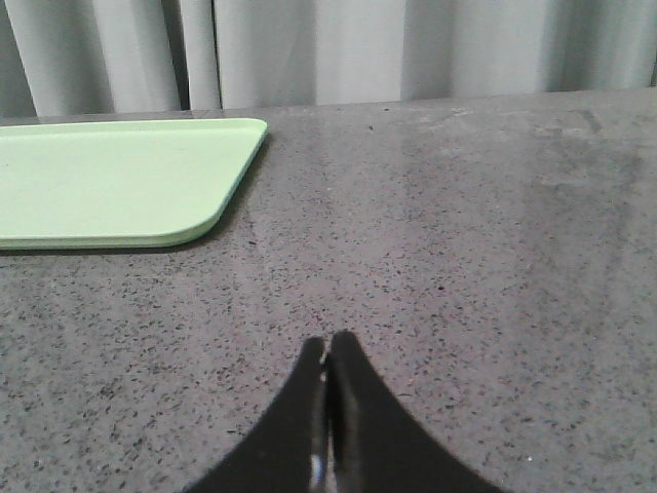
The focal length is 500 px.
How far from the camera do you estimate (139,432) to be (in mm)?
197

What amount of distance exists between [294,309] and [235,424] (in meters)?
0.074

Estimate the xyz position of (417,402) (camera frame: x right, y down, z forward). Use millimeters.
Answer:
(36, 66, 201)

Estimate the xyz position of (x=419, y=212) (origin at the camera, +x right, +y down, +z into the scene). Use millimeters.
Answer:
(66, -16, 353)

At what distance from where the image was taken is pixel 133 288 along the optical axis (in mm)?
287

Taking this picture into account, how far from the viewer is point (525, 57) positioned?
0.615 meters

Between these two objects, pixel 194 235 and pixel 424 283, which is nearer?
pixel 424 283

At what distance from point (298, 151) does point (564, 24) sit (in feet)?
1.223

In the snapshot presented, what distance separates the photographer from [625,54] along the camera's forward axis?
2.002ft

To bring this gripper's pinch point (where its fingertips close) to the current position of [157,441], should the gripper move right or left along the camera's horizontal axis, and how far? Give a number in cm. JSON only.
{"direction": "left", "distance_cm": 6.7}

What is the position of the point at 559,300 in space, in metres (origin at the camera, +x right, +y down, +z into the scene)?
(0.117, 0.033, 0.254)

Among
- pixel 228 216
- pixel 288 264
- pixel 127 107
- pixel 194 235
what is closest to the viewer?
pixel 288 264

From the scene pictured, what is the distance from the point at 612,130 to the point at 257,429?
0.510m

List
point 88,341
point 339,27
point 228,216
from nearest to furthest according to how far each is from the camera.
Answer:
point 88,341 < point 228,216 < point 339,27

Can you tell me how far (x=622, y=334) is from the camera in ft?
0.753

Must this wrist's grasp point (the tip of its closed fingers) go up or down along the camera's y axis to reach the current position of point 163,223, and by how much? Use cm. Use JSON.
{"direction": "up", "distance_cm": 4.0}

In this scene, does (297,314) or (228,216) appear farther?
(228,216)

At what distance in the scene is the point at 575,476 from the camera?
0.558ft

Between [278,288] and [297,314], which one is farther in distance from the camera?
[278,288]

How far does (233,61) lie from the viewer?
2.077 feet

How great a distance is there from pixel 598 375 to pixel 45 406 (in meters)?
0.229

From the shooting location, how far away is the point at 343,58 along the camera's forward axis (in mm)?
632

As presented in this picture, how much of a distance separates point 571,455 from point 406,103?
508 mm

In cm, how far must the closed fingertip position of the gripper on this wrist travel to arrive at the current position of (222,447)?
9.5

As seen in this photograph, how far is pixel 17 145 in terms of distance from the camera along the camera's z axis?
533 millimetres

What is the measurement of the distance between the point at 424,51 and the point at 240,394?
52.9cm

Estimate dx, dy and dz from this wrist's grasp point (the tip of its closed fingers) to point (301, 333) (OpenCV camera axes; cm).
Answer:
(-1.5, 1.5, 12.6)
